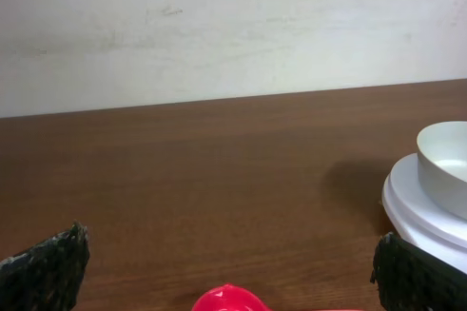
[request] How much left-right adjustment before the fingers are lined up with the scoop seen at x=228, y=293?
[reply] Left: 0.5 cm
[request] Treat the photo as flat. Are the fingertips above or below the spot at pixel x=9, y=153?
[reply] Below
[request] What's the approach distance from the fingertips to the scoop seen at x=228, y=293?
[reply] 8.4 cm
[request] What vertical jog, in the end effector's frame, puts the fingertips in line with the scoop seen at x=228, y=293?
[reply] Down: 13.1 cm
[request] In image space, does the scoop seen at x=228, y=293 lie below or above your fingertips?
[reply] Below
